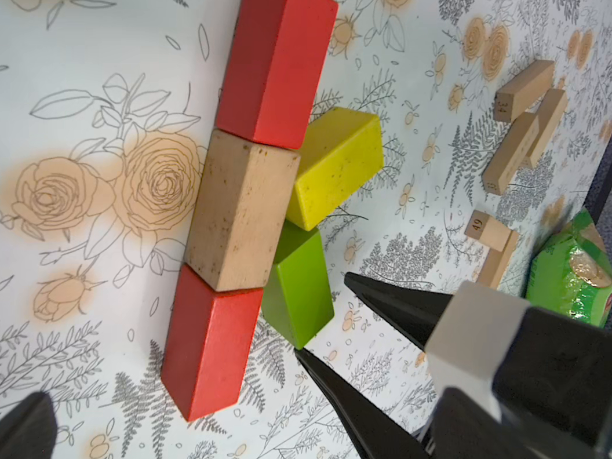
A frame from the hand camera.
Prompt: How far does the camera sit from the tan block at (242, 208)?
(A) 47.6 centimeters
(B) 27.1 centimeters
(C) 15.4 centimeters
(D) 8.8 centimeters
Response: C

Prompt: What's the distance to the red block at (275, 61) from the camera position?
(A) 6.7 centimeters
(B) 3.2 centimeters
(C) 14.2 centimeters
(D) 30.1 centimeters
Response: C

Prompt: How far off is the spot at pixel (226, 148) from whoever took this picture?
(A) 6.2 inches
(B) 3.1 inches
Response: A

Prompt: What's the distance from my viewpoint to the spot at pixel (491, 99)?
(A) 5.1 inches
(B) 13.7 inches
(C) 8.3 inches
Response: B

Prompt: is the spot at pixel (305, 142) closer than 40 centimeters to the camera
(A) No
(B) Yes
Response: B

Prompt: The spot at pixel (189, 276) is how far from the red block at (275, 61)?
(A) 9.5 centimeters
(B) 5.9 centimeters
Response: A

